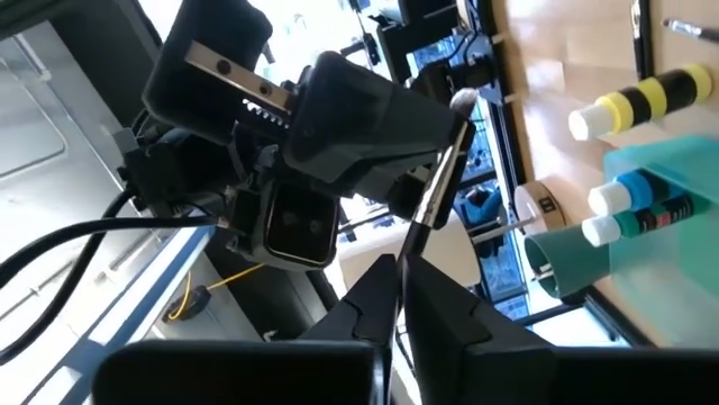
The distance from the camera to the surface at column 112, row 334 is 1.600 m.
Looking through the camera, the surface at column 157, row 19 is about 2.746 m away.
Seen from the camera, of the surface at column 238, row 141 and the surface at column 48, row 71 the further one is the surface at column 48, row 71.
The straight-line distance between the surface at column 157, row 19 and the surface at column 503, row 109 is 3.022 m.
